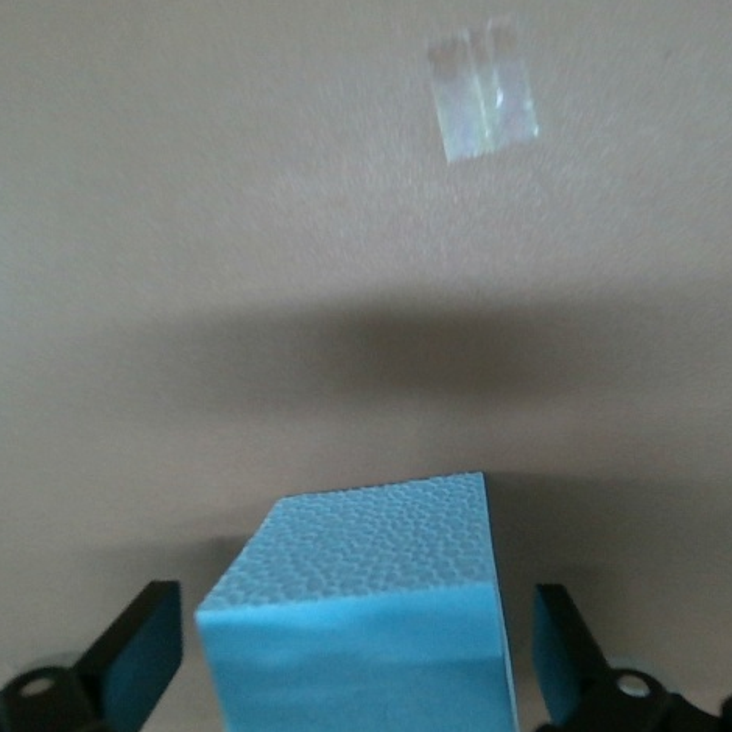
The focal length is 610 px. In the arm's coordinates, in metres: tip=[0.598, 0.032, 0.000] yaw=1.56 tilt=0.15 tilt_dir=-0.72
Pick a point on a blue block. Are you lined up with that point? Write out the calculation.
Blue block: pixel (363, 612)
Going straight down, the gripper lands at: (359, 596)
Offset right in the image ≈ 0.010 m
Offset up in the image ≈ 0.025 m (as if seen from straight overhead; perspective puts the point's pixel below the landing spot)
Image right, in the arm's axes = (cos(yaw), sin(yaw)) = (cos(1.56), sin(1.56)) = (0.011, 1.000)
Image up, in the arm's axes = (-sin(yaw), cos(yaw)) = (-1.000, 0.011)
Move = offset right * image right + offset up * image up = 0.010 * (0.011, 1.000) + 0.025 * (-1.000, 0.011) = (-0.025, 0.010) m
Target = tip + move = (0.598, 0.032) + (-0.025, 0.010) = (0.573, 0.042) m
Length of the move = sqrt((-0.025)^2 + 0.010^2) = 0.027 m
Lined up (within 0.02 m)? 0.027 >= 0.02, so no
